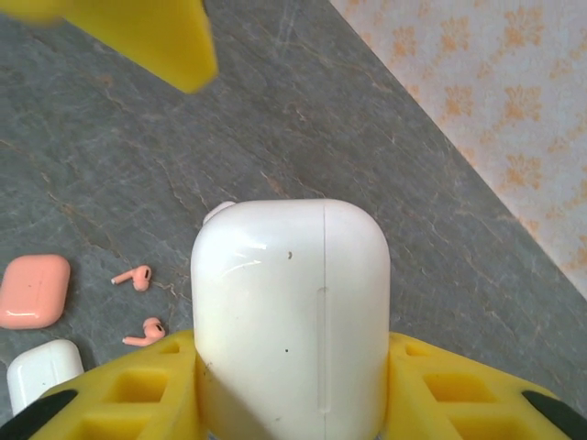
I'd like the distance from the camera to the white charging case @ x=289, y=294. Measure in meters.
0.07 m

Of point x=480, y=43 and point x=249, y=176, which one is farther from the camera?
point x=480, y=43

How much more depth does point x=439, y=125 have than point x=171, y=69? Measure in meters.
0.44 m

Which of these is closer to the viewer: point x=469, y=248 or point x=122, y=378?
point x=122, y=378

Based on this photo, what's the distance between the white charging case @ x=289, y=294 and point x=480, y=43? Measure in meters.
0.57 m

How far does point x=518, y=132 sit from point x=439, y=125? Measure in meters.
0.12 m

